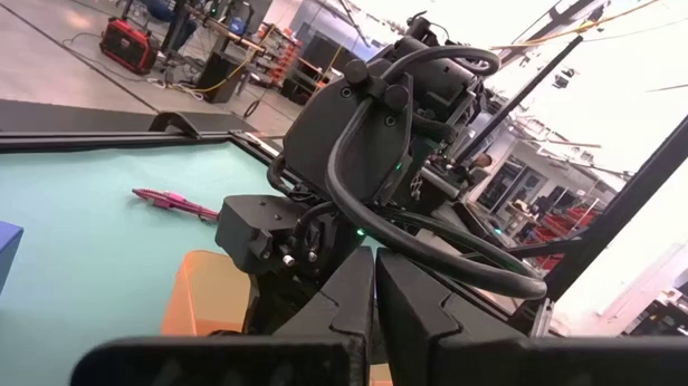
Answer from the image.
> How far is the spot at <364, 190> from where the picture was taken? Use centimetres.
Maybe 18.7 cm.
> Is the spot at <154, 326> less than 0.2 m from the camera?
No.
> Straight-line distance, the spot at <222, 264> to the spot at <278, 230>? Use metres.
About 0.141 m apart.
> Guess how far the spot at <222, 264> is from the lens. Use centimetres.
Maybe 32.8 cm.
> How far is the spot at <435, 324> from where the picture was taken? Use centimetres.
Close to 6.2 cm.
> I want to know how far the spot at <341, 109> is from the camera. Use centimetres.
Looks like 19.0 cm.
